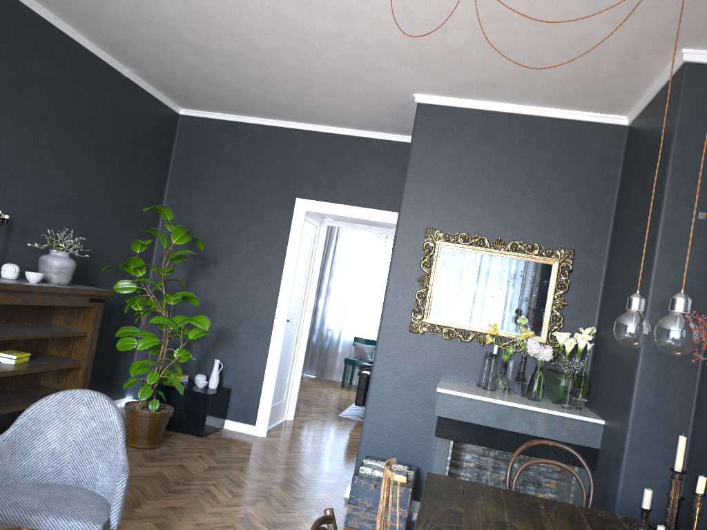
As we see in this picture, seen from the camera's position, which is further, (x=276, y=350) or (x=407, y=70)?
(x=276, y=350)

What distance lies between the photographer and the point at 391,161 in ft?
18.8

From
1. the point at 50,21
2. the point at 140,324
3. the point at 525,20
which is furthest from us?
the point at 140,324

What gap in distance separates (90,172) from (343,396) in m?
5.10

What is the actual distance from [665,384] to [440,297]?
5.48ft

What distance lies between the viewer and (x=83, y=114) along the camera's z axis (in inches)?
186

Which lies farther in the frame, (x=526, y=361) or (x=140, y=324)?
(x=140, y=324)

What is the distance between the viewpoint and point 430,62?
154 inches

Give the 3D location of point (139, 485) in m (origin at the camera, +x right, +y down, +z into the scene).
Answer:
(-1.38, 1.36, 3.96)

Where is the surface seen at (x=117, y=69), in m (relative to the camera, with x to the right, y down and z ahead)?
(-1.94, -1.69, 5.04)

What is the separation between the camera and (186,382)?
5.70 m

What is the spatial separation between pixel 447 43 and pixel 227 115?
303cm

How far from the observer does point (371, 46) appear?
3.83m

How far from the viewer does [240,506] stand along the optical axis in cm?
390

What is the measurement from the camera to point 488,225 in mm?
4411

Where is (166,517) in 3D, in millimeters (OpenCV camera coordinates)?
(-1079, 1400, 3524)

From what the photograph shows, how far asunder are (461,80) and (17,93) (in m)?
2.95

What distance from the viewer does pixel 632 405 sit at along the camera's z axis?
3.14 metres

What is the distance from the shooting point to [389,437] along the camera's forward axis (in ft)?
14.6

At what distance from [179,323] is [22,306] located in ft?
3.64

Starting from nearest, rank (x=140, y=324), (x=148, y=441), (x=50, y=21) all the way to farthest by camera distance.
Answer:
1. (x=50, y=21)
2. (x=148, y=441)
3. (x=140, y=324)

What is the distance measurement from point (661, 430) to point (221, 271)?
4.11m

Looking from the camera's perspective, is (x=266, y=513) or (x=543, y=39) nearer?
(x=543, y=39)
